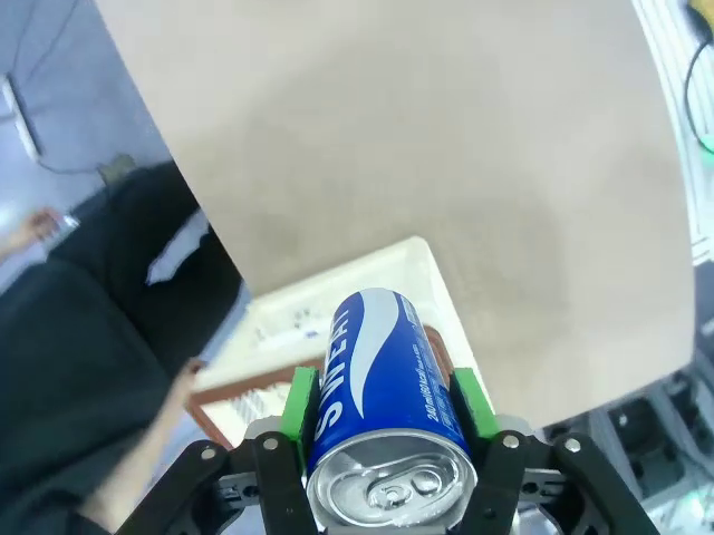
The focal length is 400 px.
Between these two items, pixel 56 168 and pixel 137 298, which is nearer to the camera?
pixel 137 298

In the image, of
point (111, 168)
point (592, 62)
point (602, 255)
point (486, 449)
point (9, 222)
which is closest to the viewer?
point (486, 449)

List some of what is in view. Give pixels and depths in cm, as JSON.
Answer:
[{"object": "blue can", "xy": [385, 391], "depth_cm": 11.3}, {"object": "Shopping basket", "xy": [286, 328], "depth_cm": 41.9}]

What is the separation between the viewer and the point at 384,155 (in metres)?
0.435

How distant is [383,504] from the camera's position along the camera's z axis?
100mm

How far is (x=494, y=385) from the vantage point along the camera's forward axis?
0.550 meters

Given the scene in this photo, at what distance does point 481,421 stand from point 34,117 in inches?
82.36

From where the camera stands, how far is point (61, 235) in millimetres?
626

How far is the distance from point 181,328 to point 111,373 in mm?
203

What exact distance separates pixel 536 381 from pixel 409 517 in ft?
1.693

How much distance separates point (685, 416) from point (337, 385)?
178.0 cm

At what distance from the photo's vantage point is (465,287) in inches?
19.33

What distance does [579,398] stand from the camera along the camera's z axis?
1.796 feet

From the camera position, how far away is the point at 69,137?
136.9 centimetres

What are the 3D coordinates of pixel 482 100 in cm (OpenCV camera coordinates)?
(13.7, -18.7, 39.5)

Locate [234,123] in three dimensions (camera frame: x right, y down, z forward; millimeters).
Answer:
(-141, -176, 435)

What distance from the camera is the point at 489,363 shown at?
1.756 ft
